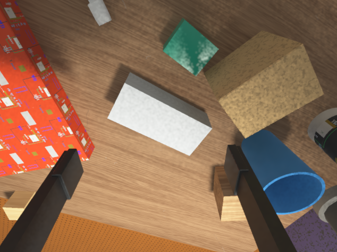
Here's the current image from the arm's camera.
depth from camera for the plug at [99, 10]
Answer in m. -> 0.192 m.
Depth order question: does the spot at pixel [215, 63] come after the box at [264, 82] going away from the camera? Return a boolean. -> True
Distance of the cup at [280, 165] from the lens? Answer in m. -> 0.212 m.
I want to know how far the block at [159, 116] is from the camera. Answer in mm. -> 226 mm.
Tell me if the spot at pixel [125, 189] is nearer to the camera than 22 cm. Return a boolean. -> False
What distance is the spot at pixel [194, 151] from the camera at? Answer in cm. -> 30.0 cm.
